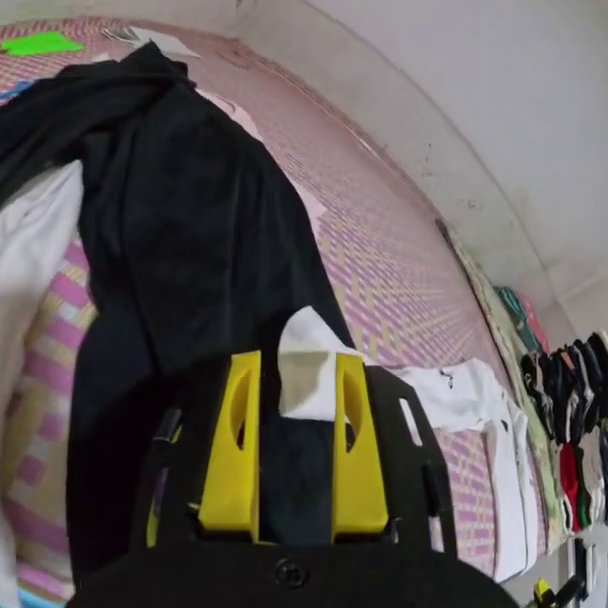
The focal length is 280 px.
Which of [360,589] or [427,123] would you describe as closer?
[360,589]

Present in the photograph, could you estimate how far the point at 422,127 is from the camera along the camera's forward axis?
139.4cm

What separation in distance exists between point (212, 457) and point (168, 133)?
11.50 inches

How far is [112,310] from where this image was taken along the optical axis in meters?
0.148

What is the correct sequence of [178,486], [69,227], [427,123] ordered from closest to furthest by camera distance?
1. [178,486]
2. [69,227]
3. [427,123]

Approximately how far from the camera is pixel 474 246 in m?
1.772

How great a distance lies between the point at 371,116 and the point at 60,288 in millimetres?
1777

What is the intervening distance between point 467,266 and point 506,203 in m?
0.579

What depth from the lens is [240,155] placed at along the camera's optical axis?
11.40 inches

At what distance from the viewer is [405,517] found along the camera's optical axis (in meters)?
0.053

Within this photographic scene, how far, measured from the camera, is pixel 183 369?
0.493 feet

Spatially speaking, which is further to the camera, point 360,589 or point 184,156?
point 184,156

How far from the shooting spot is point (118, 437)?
0.114 meters

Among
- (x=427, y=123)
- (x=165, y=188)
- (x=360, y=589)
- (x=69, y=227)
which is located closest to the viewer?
(x=360, y=589)

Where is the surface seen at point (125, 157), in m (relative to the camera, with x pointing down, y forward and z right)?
(-0.127, 0.193, -0.145)

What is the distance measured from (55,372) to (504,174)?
2.029 m

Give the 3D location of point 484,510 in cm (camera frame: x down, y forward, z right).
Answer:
(34.6, 34.3, 32.4)

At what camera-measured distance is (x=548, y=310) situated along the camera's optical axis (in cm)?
183.6

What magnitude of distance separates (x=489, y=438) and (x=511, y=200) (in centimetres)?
165.8

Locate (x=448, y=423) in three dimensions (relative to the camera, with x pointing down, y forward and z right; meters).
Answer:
(0.178, 0.376, 0.227)

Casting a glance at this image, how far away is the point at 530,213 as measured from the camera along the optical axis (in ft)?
4.816

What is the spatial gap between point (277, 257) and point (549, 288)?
2464mm

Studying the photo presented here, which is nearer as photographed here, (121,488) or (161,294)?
(121,488)
